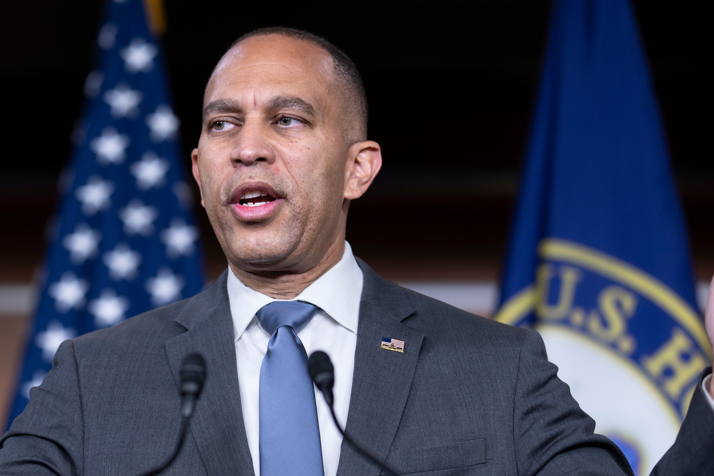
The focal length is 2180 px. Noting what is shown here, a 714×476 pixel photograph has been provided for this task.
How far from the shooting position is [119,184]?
6.79 m

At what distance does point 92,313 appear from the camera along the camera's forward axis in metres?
6.63

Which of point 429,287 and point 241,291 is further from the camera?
point 429,287

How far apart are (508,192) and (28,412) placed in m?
6.43

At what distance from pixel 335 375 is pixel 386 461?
0.24 m

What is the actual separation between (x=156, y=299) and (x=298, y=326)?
127 inches

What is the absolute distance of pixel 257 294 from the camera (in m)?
3.59

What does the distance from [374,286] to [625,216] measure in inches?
105

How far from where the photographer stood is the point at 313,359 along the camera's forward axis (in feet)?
9.07

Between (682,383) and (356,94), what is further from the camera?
(682,383)

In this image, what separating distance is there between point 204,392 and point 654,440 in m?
2.90

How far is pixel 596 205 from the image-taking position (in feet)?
20.5

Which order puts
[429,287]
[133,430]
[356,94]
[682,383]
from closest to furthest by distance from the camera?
[133,430] → [356,94] → [682,383] → [429,287]

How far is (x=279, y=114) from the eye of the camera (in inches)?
144

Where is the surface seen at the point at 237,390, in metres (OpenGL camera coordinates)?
(-0.18, -0.23, -3.28)

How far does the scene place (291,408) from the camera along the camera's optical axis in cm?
319

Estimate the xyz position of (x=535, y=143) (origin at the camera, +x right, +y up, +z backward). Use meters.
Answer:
(0.53, 0.28, -6.45)

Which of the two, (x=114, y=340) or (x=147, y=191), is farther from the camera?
(x=147, y=191)

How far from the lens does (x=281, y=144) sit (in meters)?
3.62

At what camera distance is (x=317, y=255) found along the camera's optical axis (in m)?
3.66

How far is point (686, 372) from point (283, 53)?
2614 mm

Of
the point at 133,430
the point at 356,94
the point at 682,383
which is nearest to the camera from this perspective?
the point at 133,430

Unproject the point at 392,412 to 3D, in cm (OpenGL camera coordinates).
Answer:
(5, -26, -320)
